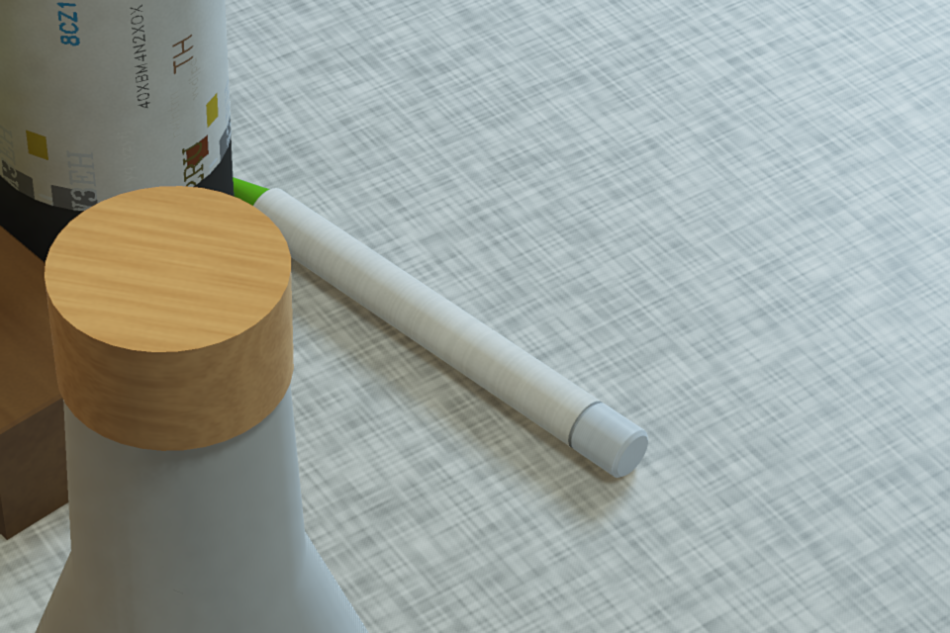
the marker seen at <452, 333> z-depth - 61.6 centimetres
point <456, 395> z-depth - 61.8 centimetres
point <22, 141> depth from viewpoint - 59.4 centimetres
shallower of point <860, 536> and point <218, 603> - point <218, 603>
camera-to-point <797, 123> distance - 69.8 centimetres
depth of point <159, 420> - 30.6 centimetres
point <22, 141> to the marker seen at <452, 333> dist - 11.3 centimetres
